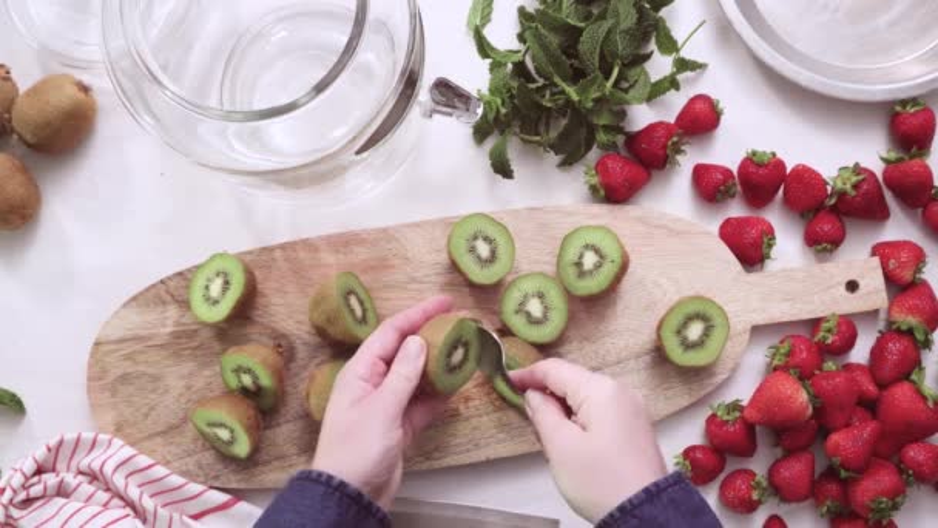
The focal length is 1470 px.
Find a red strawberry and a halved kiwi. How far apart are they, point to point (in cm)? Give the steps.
Red strawberry: pixel (778, 402), depth ≈ 102.5 cm
Halved kiwi: pixel (449, 352), depth ≈ 96.6 cm
Offset across the image ≈ 23.2 cm
Depth offset = 102.5 - 96.6 = 5.9 cm
Distance = √(offset across the image² + depth offset²) = √(23.2² + 5.9²) = 23.9 cm
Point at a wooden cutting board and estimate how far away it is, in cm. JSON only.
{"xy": [409, 274], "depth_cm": 105.4}
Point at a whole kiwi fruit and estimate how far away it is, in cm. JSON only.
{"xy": [54, 115], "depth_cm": 104.5}
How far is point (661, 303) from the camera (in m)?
1.049
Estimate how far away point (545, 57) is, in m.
1.031
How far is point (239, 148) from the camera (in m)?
1.001
